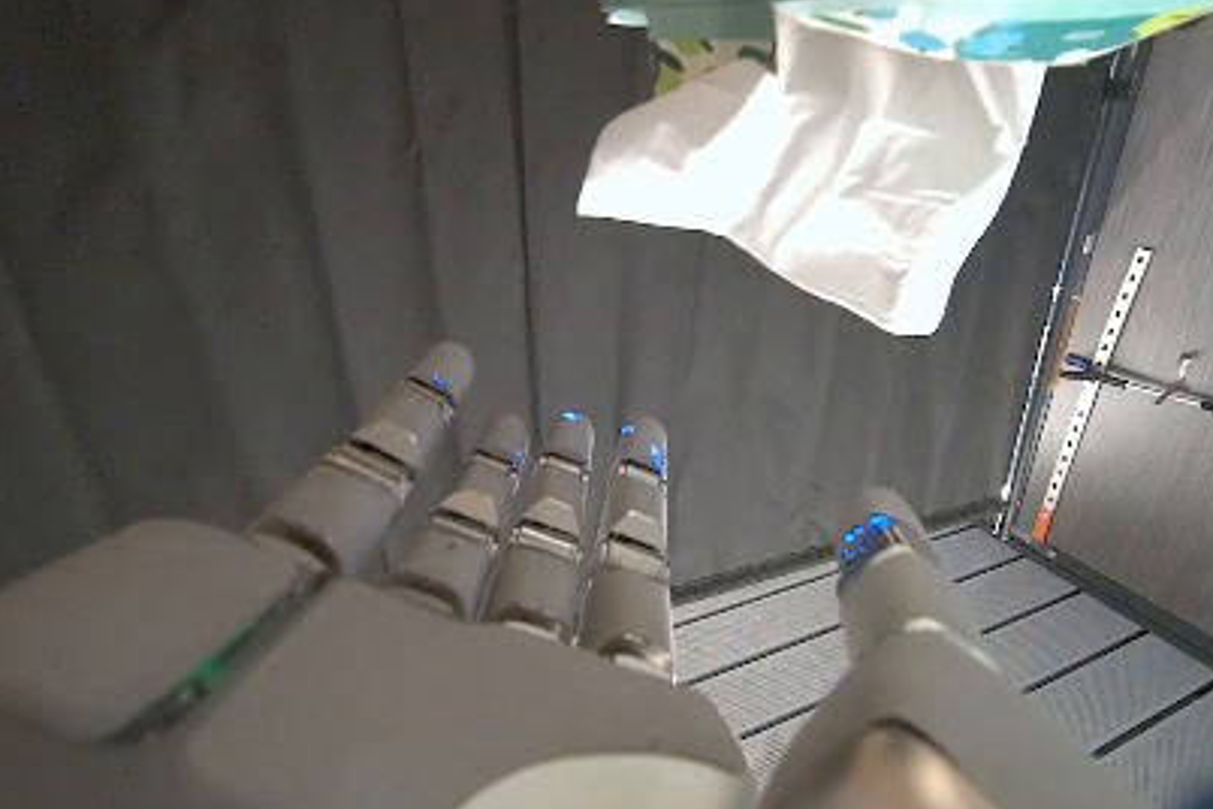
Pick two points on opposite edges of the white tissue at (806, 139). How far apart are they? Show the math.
Real size ~ 7.7 cm
Opposite edges: (676, 90), (995, 210)
Size in the image = sqrt((995 - 676)**2 + (210 - 90)**2) = 341 px
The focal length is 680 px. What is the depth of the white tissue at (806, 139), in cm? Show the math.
Depth = focal length * real size / size in the image = 680 * 7.7 / 341 = 15.4 cm
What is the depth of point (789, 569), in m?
0.915
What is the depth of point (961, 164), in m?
0.146
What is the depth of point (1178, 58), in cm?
148.1
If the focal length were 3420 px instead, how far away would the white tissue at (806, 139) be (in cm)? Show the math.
Depth = focal length * real size / size in the image = 3420 * 7.7 / 341 = 77.2 cm
